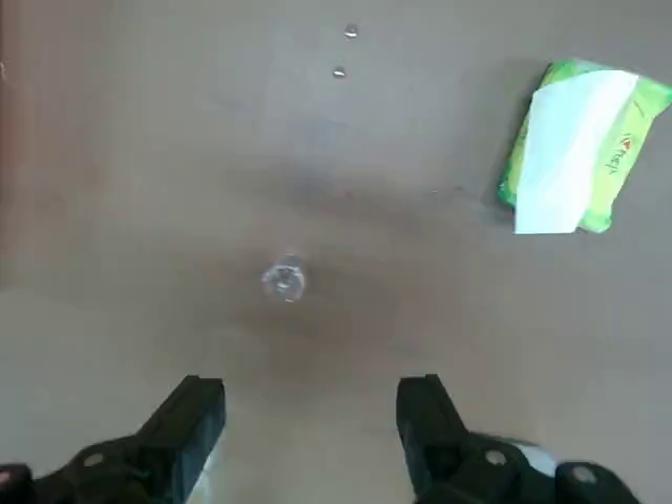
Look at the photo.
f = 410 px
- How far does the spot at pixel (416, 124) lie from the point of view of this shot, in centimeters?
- 39.8 cm
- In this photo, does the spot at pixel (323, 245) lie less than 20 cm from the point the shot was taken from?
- No
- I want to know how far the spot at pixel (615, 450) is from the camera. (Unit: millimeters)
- 501 mm
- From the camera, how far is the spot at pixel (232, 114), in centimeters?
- 39.9 cm
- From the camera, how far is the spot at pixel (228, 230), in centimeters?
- 43.3 cm
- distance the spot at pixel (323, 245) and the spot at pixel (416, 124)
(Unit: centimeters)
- 15.4 cm
